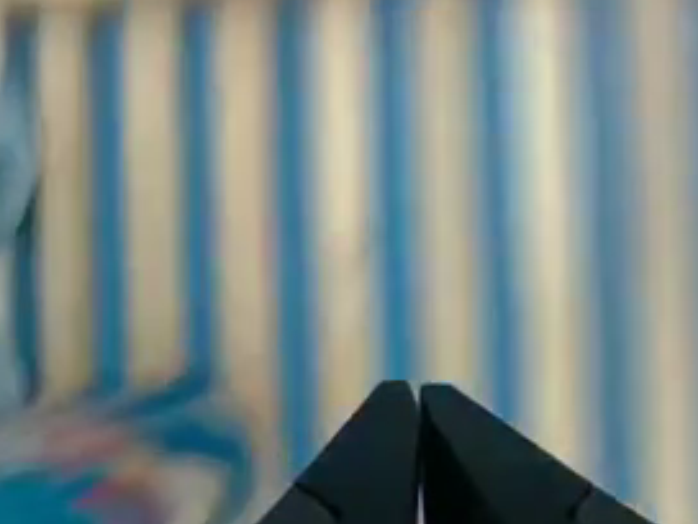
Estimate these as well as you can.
Which is the more distant of the spot at pixel 460,242 and the spot at pixel 119,427? Format: JSON
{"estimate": "spot at pixel 460,242"}
How far is the spot at pixel 227,494 from where the picture was taken, in centimeters? No need to be exact. Format: JSON
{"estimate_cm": 19}
From where this photo was taken, how far away is the spot at pixel 155,317, in centimeters? No need to be exact. Format: JSON
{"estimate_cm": 23}
For this image, determine the depth of the spot at pixel 65,111. Answer in centimeters. No need to be exact. Format: JSON
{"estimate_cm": 24}
What's the depth to the spot at pixel 314,360, in centimeters? No need to be exact. Format: JSON
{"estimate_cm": 22}
Depth of the spot at pixel 504,109 from the viewer, in centimeters? No need to be exact. Format: JSON
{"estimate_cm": 22}
How much distance lies between the spot at pixel 314,360 and the spot at pixel 119,427, point to point, in centimeters? No need to be exact. Format: JSON
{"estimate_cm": 6}
